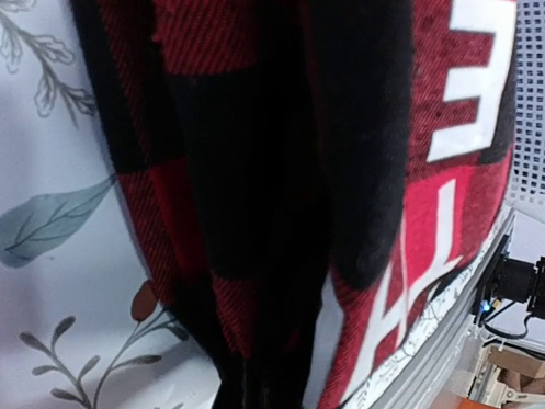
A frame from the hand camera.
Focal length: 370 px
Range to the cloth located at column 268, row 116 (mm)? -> ~67 mm
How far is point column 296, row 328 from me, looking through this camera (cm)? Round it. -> ~9 cm
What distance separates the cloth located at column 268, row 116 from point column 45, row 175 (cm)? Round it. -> ~5 cm
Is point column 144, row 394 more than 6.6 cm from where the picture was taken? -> yes
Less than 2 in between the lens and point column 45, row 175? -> no
